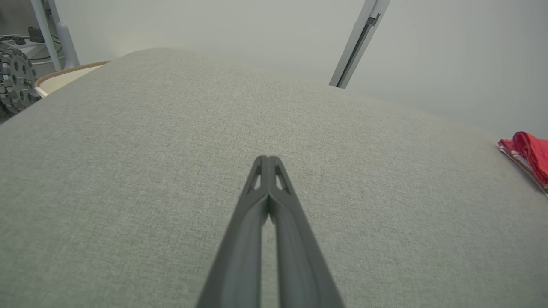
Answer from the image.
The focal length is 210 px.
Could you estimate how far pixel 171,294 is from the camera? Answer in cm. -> 13.6
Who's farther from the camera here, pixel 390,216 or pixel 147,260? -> pixel 390,216
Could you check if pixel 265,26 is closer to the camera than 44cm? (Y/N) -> N
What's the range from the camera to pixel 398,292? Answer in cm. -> 17.2
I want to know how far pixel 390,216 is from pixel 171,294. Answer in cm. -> 20.9
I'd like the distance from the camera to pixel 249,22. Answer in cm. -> 66.5
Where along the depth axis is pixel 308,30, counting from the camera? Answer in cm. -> 66.6
